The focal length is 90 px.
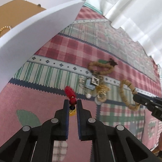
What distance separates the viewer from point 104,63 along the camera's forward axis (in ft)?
0.872

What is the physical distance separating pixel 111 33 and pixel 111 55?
5.67 inches

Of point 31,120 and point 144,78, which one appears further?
point 144,78

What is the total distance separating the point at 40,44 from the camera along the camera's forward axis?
188 mm

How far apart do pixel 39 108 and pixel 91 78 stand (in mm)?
142

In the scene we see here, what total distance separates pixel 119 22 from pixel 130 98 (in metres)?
0.354

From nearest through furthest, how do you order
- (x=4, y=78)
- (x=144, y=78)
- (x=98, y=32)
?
(x=4, y=78) → (x=98, y=32) → (x=144, y=78)

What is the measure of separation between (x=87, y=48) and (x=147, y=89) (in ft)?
1.120

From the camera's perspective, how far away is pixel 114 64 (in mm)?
278

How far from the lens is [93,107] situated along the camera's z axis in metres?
0.212

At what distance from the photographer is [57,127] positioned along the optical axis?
7.0 cm

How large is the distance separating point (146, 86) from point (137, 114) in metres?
0.163

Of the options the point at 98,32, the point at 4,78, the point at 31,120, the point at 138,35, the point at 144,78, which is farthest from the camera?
the point at 138,35

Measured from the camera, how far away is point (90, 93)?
22.0 centimetres

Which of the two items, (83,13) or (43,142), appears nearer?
(43,142)

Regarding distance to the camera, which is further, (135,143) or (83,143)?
(83,143)

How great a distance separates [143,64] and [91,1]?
1.465 feet

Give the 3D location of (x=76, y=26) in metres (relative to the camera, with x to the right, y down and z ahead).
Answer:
(-0.012, -0.185, 0.278)

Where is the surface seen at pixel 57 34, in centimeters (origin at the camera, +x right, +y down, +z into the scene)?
(-6.4, -13.2, 23.4)

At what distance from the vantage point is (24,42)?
0.390ft

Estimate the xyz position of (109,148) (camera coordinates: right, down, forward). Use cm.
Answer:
(1.9, 4.3, 4.6)

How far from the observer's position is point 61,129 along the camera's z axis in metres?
0.069

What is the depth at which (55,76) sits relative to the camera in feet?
0.638
